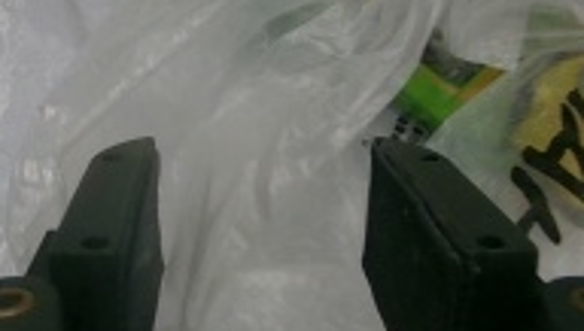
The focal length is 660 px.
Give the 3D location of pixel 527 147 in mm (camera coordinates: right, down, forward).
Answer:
(66, -5, 200)

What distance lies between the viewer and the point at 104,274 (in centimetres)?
7.2

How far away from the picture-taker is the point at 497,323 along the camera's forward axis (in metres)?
0.08

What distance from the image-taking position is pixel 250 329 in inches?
6.31

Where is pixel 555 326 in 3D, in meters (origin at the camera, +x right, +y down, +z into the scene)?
(0.026, 0.016, 0.071)

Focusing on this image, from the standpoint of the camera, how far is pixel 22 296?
6.9 cm

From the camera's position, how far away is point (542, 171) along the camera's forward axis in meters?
0.20

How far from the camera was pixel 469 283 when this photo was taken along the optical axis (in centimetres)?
7.4

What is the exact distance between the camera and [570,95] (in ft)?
0.67

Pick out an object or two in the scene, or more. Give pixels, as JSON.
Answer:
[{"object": "bag", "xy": [287, 62]}]

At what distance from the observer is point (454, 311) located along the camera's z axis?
76 mm
